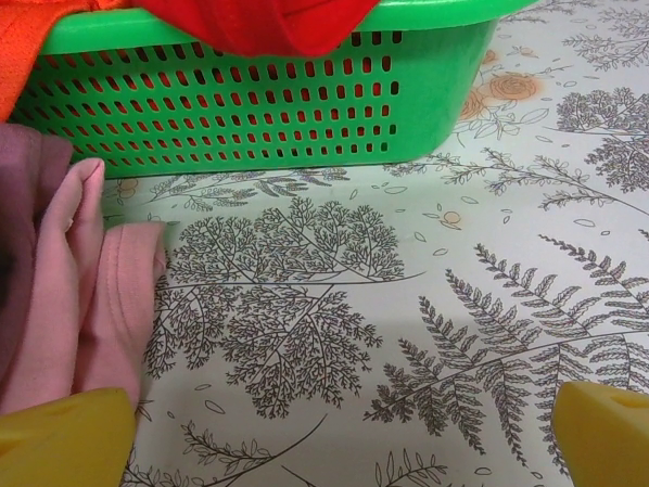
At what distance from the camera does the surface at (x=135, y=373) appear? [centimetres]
It's about 15.8 centimetres away.
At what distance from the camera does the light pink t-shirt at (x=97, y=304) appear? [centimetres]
It's about 16.1 centimetres away.
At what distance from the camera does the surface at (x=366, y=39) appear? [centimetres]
It's about 14.9 centimetres away.
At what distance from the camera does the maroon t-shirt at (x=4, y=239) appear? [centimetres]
It's about 13.6 centimetres away.
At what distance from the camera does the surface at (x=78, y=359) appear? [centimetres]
It's about 15.2 centimetres away.
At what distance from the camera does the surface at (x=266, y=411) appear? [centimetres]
It's about 15.2 centimetres away.
